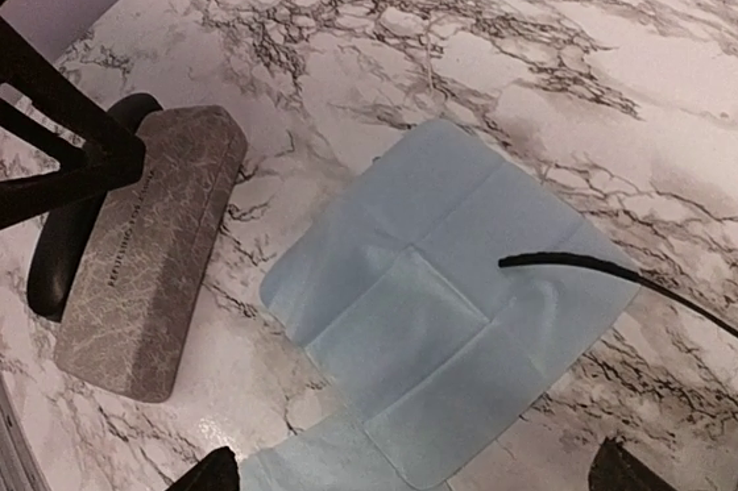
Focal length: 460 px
The pale blue fabric cloth @ (440, 342) — how wide is it in reality?
a: 196 mm
b: 296 mm
c: 130 mm
=> c
Camera-to-grey case @ (141, 267) range?
a: 329 mm
b: 191 mm
c: 110 mm
d: 64 mm
=> b
I'd like to know the distance between the grey case @ (141, 267) and the pale blue fabric cloth @ (440, 342).
a: 144 mm
b: 69 mm
c: 208 mm
d: 100 mm
=> a
